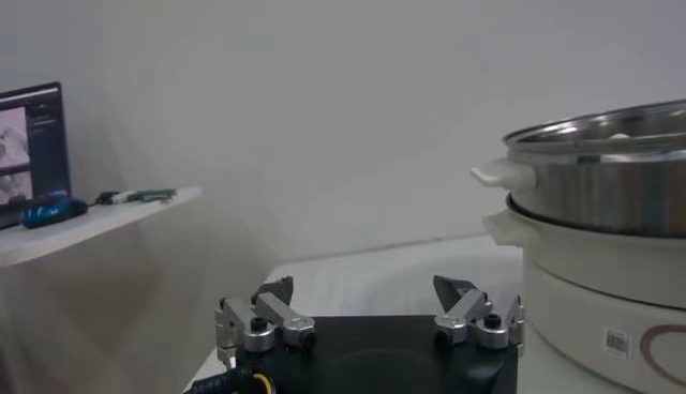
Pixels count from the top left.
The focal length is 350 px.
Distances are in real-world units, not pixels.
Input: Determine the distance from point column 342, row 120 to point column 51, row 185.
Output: 56.7 cm
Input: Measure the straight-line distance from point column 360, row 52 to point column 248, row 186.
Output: 35.8 cm
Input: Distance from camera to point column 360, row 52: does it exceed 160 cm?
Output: no
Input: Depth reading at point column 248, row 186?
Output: 75.5 cm
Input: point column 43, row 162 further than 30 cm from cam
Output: yes
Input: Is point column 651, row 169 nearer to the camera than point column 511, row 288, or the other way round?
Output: point column 651, row 169
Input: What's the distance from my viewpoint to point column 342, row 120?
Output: 70.8 cm
